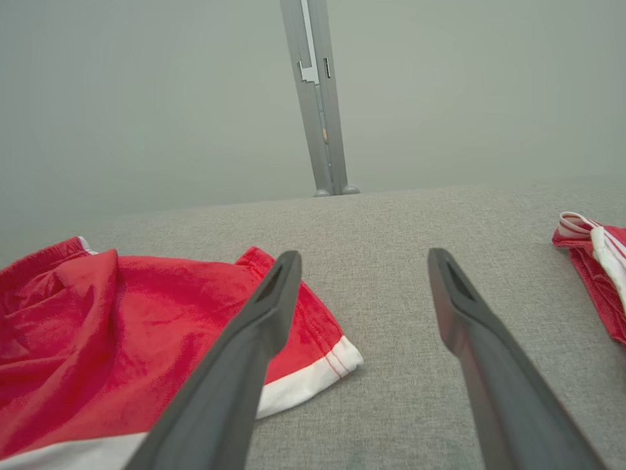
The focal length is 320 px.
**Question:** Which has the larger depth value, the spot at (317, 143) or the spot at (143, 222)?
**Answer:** spot at (317, 143)

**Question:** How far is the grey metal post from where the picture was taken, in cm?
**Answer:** 64.3

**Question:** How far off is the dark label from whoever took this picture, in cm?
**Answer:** Can't see any dark label.

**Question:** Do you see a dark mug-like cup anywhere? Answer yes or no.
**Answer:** No.

